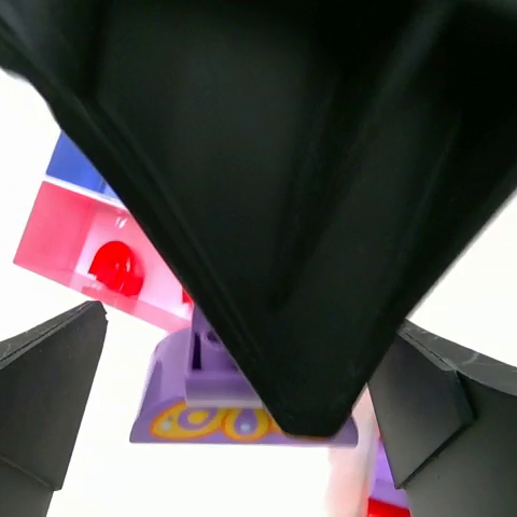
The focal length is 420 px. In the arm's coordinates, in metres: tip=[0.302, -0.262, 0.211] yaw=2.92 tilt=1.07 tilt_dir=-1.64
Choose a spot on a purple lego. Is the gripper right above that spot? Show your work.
Purple lego: pixel (198, 401)
Going straight down, the gripper lands at: (303, 321)
Gap right in the image ≈ 0.012 m (as if seen from straight overhead; perspective puts the point's pixel left of the landing spot)
Gap up in the image ≈ -0.022 m
Image right, in the arm's axes = (cos(yaw), sin(yaw)) = (cos(2.92), sin(2.92)) = (-0.976, 0.220)
Image up, in the arm's axes = (-sin(yaw), cos(yaw)) = (-0.220, -0.976)
Move = gap right × image right + gap up × image up = 0.012 × (-0.976, 0.220) + (-0.022) × (-0.220, -0.976) = (-0.007, 0.024) m
New position = tip + move = (0.302, -0.262) + (-0.007, 0.024) = (0.295, -0.238) m
Distance to move = √((-0.007)² + 0.024²) = 0.025 m
Lined up (within 0.02 m)? 0.025 ≥ 0.02, so no
